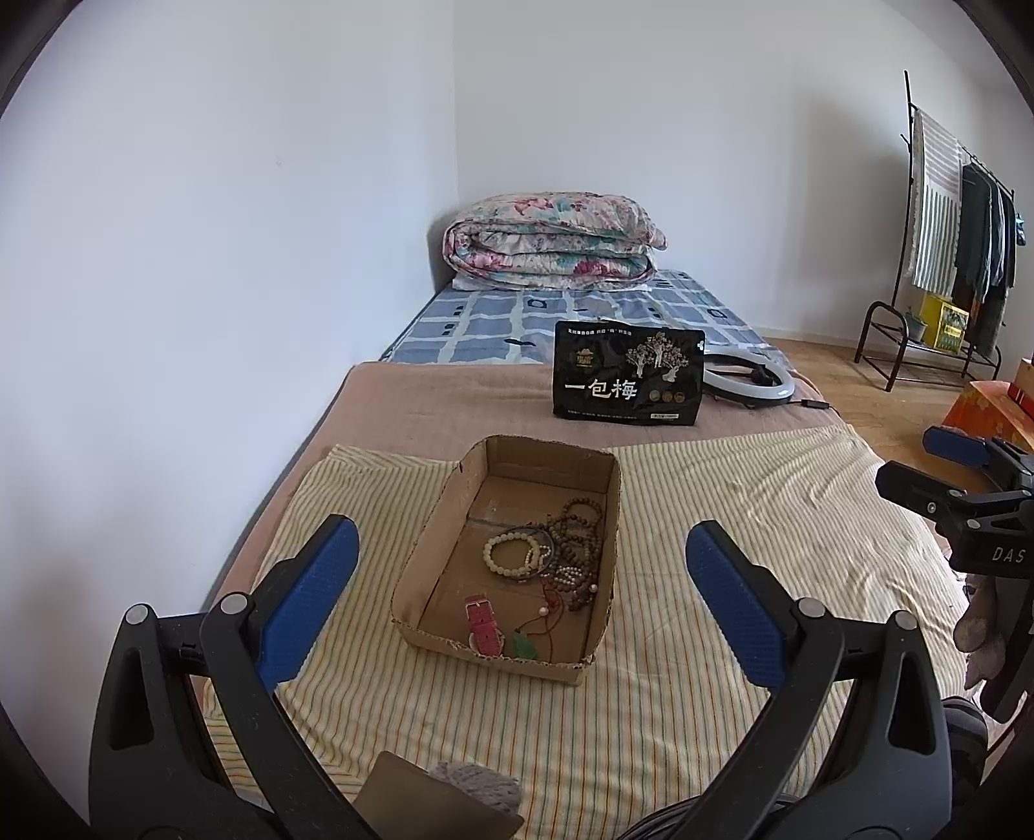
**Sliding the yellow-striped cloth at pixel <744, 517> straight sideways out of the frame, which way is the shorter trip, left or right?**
Right.

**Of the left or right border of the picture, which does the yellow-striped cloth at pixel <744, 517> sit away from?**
Left.

